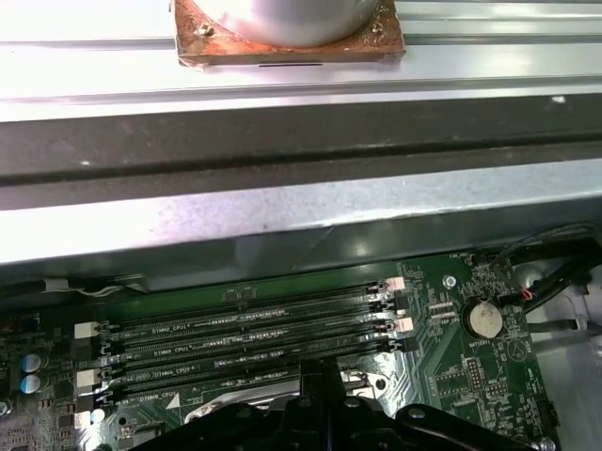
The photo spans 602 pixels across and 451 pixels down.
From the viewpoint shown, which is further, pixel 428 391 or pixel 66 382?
pixel 428 391

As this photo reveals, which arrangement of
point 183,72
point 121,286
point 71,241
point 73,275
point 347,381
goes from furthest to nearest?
point 183,72, point 347,381, point 121,286, point 73,275, point 71,241

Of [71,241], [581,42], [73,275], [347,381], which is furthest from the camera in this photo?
[581,42]

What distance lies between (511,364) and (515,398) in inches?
0.72

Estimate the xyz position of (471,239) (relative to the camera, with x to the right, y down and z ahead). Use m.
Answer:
(0.086, 0.005, 0.185)

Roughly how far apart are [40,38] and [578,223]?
32.5 centimetres

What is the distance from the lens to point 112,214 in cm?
4.8

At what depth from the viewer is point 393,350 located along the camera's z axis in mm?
192

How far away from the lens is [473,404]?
7.87 inches

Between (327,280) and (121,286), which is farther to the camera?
(327,280)

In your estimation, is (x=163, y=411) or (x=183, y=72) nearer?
(x=163, y=411)

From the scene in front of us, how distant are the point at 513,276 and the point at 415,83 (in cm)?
14.7

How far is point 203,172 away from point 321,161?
0.017m

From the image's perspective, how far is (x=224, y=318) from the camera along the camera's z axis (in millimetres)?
188

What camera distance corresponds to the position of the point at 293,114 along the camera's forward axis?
0.178 feet

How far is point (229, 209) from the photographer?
0.166ft

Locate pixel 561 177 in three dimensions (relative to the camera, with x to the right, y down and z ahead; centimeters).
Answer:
(4.3, -0.9, 6.1)

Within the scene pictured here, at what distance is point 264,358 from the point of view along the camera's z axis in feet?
0.611

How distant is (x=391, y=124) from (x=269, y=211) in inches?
0.91

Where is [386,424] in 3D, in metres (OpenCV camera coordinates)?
(0.024, 0.054, 0.102)

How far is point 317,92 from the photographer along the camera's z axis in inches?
9.92

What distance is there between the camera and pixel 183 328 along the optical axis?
0.184 metres

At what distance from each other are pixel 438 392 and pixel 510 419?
0.143 feet
